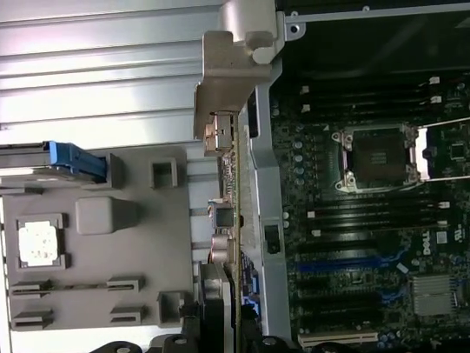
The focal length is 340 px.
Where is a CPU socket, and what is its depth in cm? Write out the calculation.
Position in the image: (377, 154)
Opposite edges: (340, 160), (414, 156)
Apparent size = sqrt((414 - 340)**2 + (160 - 156)**2) = 74 px
Actual size ~ 8.4 cm
Depth = focal length * actual size / apparent size = 340 * 8.4 / 74 = 38.6 cm
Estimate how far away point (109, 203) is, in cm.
26.2
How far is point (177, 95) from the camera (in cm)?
40.3
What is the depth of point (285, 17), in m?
0.236
